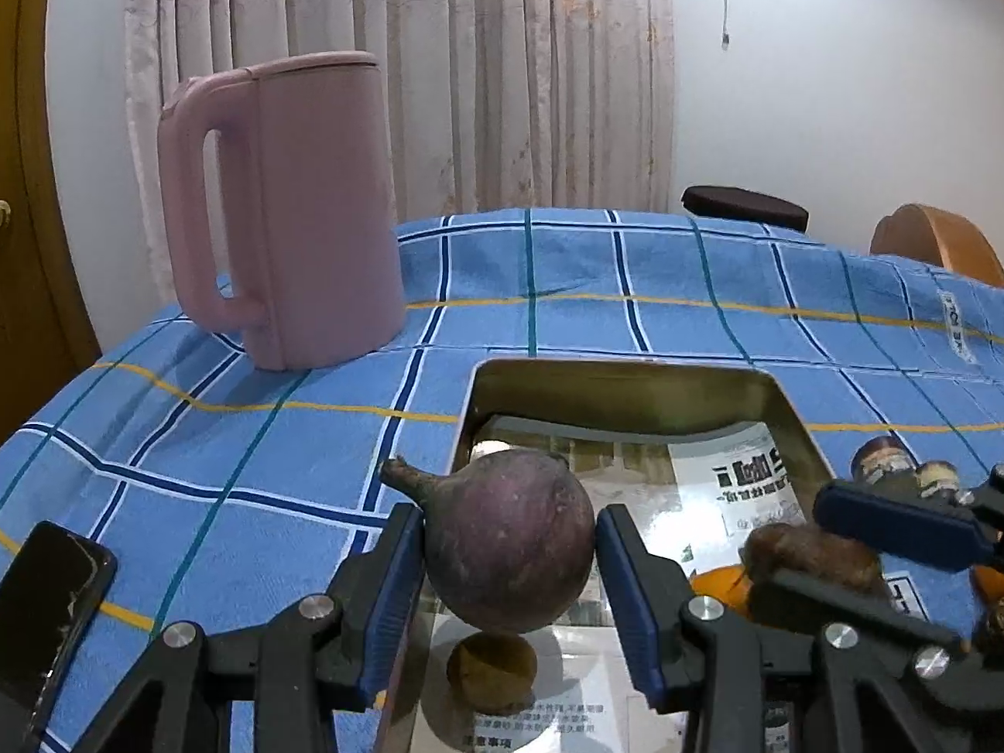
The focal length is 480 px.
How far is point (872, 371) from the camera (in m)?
0.30
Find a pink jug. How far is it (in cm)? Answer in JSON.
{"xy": [300, 123], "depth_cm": 23.9}
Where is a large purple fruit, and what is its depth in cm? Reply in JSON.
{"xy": [511, 521], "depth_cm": 10.4}
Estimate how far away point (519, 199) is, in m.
1.38
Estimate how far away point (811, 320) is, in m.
0.36
